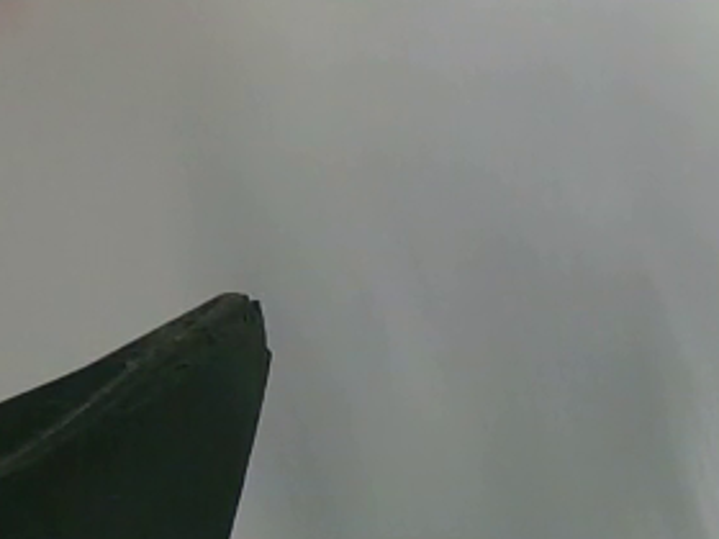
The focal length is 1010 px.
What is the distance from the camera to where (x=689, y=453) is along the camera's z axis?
0.20 metres

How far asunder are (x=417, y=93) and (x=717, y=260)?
0.257 ft

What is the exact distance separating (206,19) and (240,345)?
13.1 cm

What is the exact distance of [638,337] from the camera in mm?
207

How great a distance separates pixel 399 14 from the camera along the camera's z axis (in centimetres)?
23.6

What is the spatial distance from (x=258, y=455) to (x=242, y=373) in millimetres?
90

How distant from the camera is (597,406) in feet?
0.68

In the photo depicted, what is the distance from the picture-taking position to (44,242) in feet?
0.84

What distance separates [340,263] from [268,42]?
5.8 cm

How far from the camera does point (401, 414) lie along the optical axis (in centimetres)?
22.2

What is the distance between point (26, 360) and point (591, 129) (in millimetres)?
142

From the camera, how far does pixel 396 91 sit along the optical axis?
0.23 m

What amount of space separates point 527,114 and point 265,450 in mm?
94

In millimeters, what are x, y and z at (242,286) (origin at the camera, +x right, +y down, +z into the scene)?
(-26, 3, 238)

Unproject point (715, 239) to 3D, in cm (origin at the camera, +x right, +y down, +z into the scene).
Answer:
(7.5, -0.6, 20.5)

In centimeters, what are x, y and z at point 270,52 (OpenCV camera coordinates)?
(-2.1, -5.2, 24.5)

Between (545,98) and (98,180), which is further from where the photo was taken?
(98,180)

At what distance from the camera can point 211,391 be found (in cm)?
13.4

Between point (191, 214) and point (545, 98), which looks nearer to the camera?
point (545, 98)

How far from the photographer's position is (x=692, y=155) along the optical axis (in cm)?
20.9

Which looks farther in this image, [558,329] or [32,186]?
[32,186]
